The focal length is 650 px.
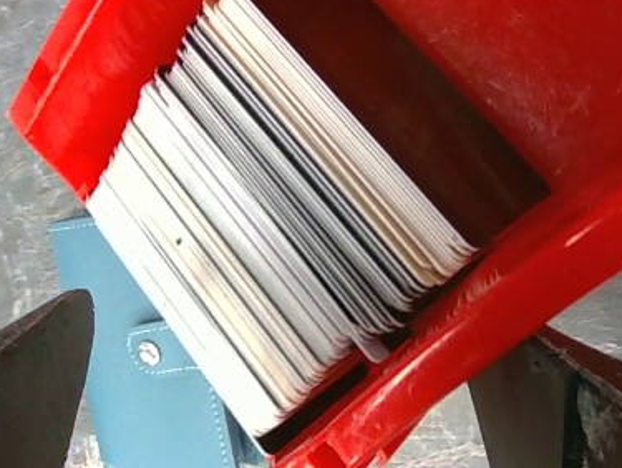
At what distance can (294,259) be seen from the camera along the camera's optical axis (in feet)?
0.518

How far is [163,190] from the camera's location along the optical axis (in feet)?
0.560

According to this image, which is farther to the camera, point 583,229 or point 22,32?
point 22,32

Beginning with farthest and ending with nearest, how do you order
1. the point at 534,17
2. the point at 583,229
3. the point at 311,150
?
1. the point at 534,17
2. the point at 311,150
3. the point at 583,229

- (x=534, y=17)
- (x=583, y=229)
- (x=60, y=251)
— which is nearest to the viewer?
(x=583, y=229)

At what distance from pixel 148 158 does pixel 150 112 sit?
1.2 centimetres

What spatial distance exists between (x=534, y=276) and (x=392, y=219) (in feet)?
0.137

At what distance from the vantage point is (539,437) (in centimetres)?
10.8

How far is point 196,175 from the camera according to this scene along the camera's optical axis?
16.6 cm

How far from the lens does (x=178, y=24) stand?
0.532 feet

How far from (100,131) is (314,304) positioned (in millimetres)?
75

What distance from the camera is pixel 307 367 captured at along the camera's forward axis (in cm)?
16.0

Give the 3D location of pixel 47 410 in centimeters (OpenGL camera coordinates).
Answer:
(-5.0, -3.4, -12.1)

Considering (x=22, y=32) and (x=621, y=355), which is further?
(x=22, y=32)

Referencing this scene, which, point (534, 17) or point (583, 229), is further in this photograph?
point (534, 17)

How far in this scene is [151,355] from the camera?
23.6 cm

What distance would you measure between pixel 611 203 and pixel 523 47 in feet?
0.281

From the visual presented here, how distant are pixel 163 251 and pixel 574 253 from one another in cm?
10.7

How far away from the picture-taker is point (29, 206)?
28.7 centimetres

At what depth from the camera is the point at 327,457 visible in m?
0.130

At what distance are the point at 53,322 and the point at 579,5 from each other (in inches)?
5.77

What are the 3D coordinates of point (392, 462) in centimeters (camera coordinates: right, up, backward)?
(2.7, -7.6, -21.8)

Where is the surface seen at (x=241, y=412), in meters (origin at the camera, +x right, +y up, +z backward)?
(-0.019, -0.047, -0.171)
